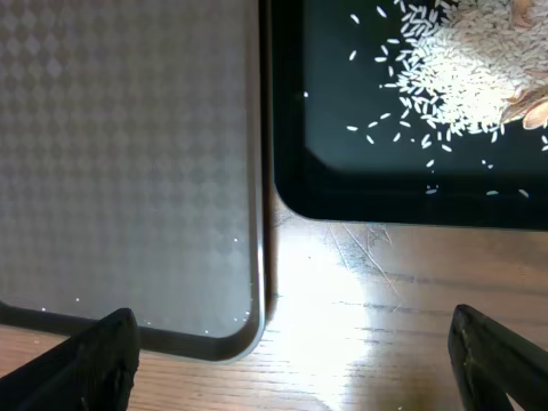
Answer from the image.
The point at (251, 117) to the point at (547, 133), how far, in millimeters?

The distance separating the point at (251, 117) and the point at (547, 133) is roughly 175 millimeters.

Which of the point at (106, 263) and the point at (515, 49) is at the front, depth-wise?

Between the point at (106, 263) and the point at (515, 49), the one that comes first in depth is the point at (515, 49).

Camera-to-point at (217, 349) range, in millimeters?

The photo places the point at (217, 349) at a depth of 293 millimeters.

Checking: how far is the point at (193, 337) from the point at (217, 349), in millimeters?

The 3D distance between the point at (193, 337) and the point at (217, 349) comes to 23 millimeters.

